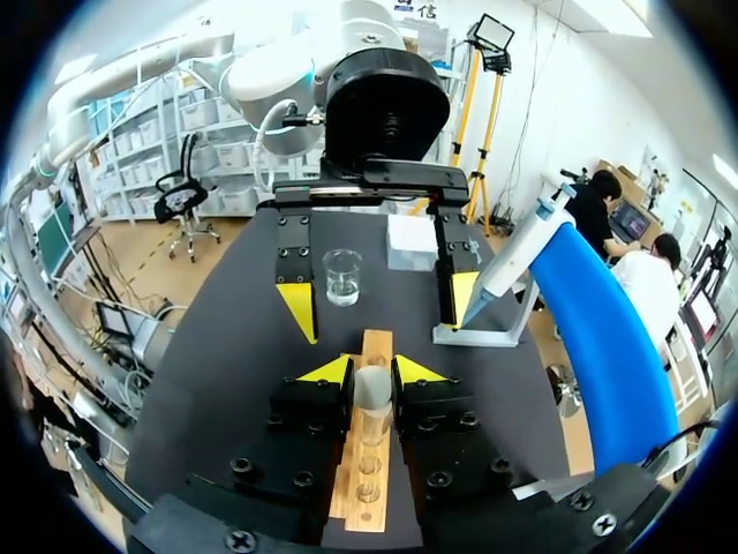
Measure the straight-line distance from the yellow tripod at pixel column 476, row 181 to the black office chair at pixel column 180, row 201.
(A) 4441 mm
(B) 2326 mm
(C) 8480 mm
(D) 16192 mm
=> B
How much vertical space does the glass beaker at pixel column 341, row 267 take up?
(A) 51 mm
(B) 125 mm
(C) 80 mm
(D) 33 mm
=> C
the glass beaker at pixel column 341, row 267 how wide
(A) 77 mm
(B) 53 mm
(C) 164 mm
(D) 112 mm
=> B
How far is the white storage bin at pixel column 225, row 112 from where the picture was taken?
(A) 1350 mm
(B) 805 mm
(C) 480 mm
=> A
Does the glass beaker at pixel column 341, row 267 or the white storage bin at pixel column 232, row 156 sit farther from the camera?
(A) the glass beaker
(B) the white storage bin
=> B
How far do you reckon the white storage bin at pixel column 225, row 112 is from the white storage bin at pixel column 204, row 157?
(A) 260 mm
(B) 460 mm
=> B
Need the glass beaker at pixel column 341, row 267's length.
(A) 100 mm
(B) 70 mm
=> A
